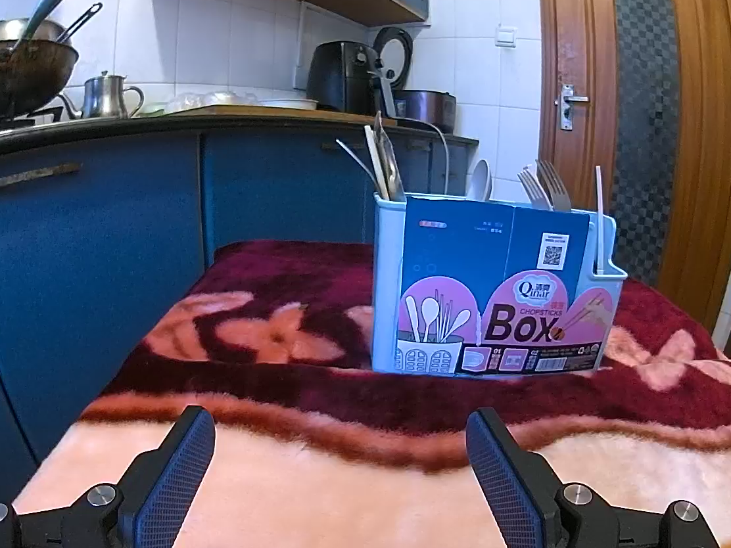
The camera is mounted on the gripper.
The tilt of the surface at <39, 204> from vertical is 0 deg.
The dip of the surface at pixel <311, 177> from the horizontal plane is 88 deg.
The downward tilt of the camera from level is 19 deg.
